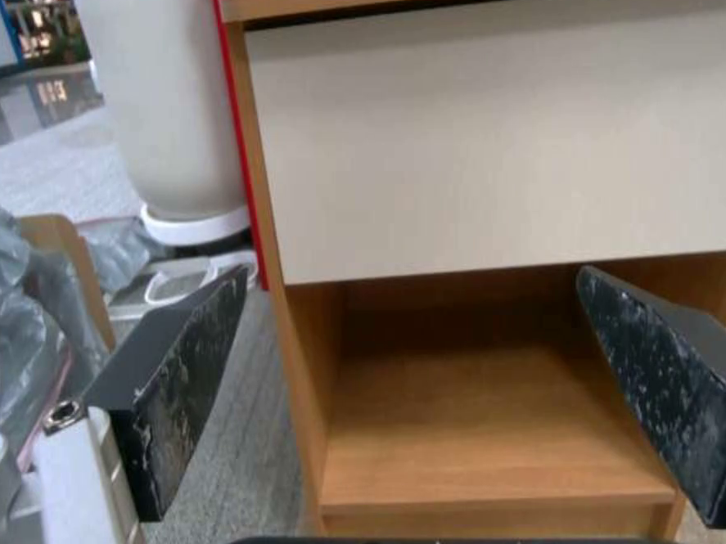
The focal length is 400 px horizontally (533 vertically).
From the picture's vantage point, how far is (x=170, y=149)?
2.932ft

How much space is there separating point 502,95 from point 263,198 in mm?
177

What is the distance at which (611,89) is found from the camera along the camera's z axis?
10.03 inches

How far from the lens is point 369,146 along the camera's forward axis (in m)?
0.281

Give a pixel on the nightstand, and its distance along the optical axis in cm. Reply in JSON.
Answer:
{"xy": [507, 139], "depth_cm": 27.2}

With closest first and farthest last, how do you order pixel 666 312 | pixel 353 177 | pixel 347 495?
pixel 666 312 → pixel 353 177 → pixel 347 495

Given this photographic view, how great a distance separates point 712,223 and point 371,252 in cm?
25.3

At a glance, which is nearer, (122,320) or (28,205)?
(122,320)

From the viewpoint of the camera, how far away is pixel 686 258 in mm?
365

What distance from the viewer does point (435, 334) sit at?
2.028 ft

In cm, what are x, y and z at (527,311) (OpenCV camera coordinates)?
(26.5, 4.7, 63.6)

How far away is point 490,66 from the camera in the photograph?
25.5 cm

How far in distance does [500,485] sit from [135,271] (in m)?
0.877

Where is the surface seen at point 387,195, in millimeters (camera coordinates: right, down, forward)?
(18, -42, 294)

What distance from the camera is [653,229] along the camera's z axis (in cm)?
29.0

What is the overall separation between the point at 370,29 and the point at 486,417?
38.0cm

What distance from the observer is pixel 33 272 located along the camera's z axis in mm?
619
